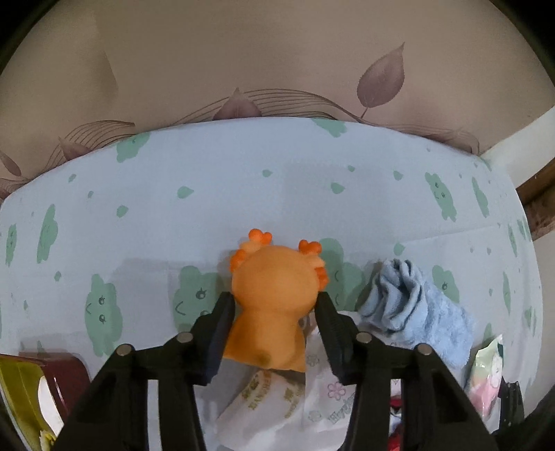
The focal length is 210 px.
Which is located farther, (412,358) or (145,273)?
(145,273)

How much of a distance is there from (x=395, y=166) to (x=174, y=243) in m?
0.226

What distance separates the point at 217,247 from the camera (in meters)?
0.150

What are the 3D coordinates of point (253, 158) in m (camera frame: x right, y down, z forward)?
(-0.018, -0.071, 0.177)

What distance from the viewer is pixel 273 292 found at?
0.102m

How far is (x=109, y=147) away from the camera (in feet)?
0.550

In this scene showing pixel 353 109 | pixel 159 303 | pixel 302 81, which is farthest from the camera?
pixel 353 109

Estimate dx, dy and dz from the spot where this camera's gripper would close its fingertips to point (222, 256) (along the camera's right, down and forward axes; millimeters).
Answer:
(-36, -22, 18)

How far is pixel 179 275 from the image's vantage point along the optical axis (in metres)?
0.141

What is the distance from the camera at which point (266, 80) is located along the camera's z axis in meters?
0.151

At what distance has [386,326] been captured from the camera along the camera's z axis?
0.351 feet

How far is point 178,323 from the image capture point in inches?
5.08

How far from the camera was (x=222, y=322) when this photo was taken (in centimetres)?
9.0

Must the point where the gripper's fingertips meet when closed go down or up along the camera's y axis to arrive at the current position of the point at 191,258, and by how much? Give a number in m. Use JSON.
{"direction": "up", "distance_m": 0.020}

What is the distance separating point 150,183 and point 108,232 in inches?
2.28

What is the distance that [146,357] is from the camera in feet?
0.212

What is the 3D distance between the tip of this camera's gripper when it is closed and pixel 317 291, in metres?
0.030

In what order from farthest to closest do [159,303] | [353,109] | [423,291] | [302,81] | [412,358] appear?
[353,109] → [302,81] → [159,303] → [423,291] → [412,358]

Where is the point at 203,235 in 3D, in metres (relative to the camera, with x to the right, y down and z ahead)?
(-0.052, -0.003, 0.152)

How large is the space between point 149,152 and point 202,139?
0.178ft

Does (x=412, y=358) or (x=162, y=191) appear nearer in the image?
(x=412, y=358)

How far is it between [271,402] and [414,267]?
0.438ft

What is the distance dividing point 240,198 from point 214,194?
0.021 m

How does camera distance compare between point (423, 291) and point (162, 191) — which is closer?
point (423, 291)

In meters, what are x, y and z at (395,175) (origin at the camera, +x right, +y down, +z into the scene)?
(0.128, -0.066, 0.190)

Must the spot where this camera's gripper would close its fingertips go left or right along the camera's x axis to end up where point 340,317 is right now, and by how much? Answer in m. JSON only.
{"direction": "right", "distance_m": 0.031}

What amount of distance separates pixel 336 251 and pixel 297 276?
0.063m
